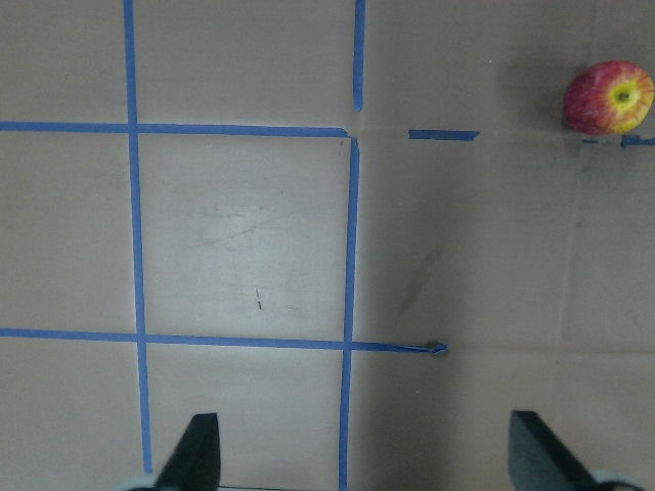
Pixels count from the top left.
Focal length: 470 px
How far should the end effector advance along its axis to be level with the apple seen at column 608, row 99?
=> 29.0 centimetres.
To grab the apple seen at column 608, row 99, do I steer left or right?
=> Right.
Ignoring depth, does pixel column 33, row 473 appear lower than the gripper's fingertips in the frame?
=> Yes.
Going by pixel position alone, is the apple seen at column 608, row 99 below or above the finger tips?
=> Above.
